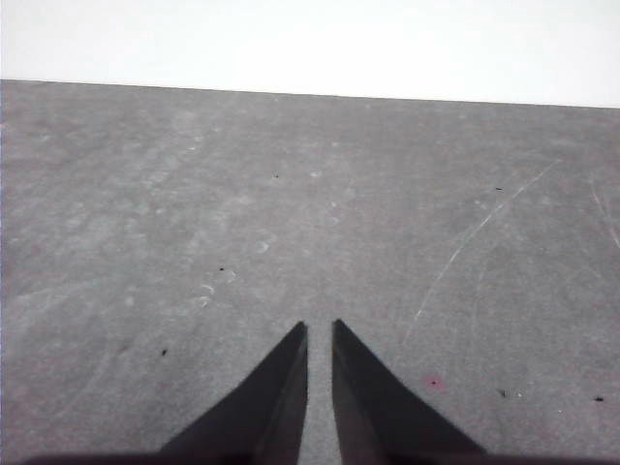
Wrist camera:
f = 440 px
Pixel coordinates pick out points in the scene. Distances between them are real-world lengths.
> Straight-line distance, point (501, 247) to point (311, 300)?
Approx. 171mm.
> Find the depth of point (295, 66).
Approx. 674mm.
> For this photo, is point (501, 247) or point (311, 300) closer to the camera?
Point (311, 300).
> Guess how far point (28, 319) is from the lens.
Approx. 282mm.
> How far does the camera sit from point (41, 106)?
Approx. 622mm.
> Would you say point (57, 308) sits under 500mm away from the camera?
Yep.
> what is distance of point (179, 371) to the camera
Approx. 253mm.
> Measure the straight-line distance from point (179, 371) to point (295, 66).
Approx. 540mm.
